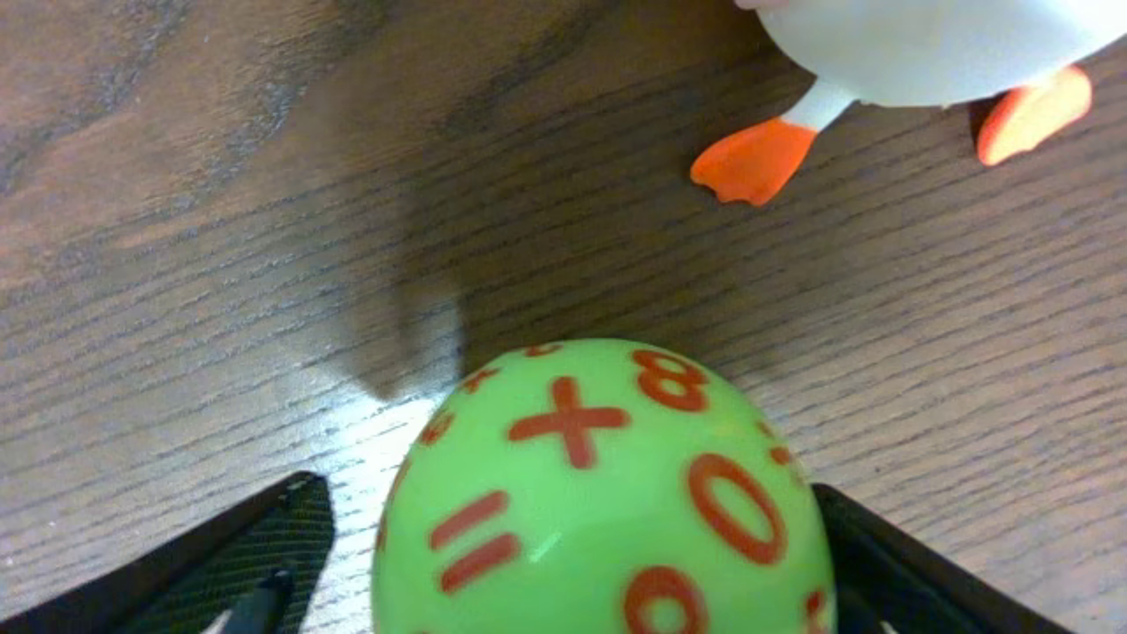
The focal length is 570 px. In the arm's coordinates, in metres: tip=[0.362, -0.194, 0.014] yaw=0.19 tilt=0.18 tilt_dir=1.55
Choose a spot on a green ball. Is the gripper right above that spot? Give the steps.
Green ball: at (601, 509)
Going straight down, the gripper lands at: (553, 450)
Error right in the image ~ 0.004 m
Error up in the image ~ 0.024 m (as if seen from straight overhead; perspective puts the point's pixel below the landing spot)
Image right, in the arm's axes = (cos(yaw), sin(yaw)) = (cos(0.19), sin(0.19)) = (0.982, 0.189)
Image up, in the arm's axes = (-sin(yaw), cos(yaw)) = (-0.189, 0.982)
Move = error right * image right + error up * image up = 0.004 * (0.982, 0.189) + 0.024 * (-0.189, 0.982) = (-0.001, 0.024) m
Goal = tip + move = (0.362, -0.194) + (-0.001, 0.024) = (0.361, -0.170) m
Length of the move = sqrt((-0.001)**2 + 0.024**2) = 0.024 m
Lined up (within 0.02 m)? 0.024 >= 0.02, so no
